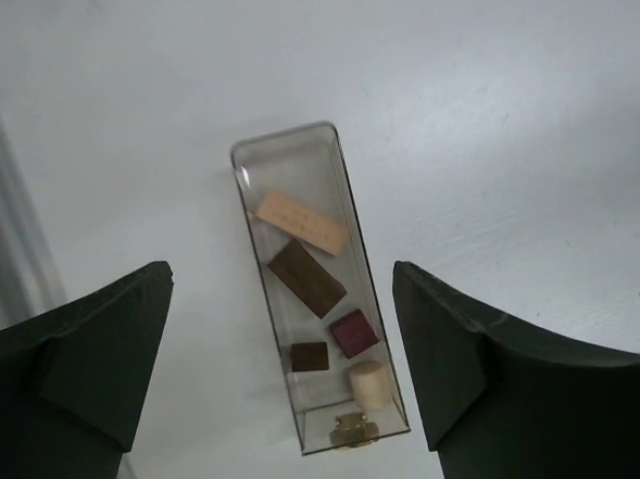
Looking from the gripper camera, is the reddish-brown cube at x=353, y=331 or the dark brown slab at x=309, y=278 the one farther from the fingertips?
The reddish-brown cube.
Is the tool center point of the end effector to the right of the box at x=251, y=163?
Yes.
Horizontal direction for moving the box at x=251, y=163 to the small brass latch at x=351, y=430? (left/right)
Right.
